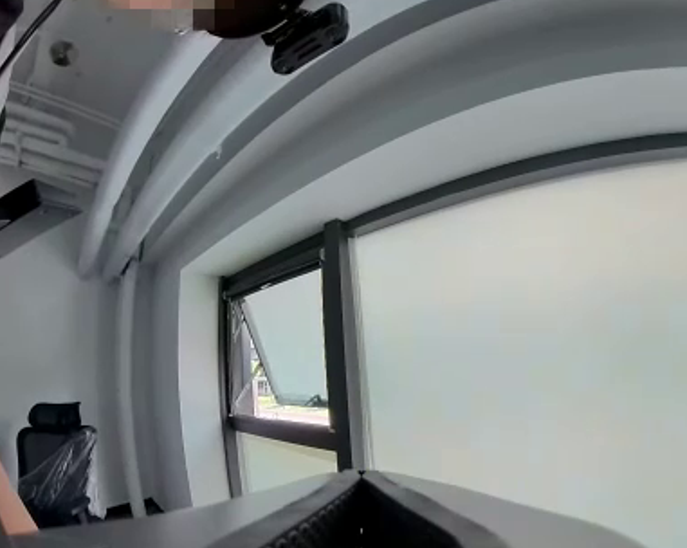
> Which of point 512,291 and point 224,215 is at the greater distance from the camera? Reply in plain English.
That's point 224,215.
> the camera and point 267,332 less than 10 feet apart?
yes
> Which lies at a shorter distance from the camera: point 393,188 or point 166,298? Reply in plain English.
Point 393,188, I think.
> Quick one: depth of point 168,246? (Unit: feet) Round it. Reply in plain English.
About 5 feet from the camera.
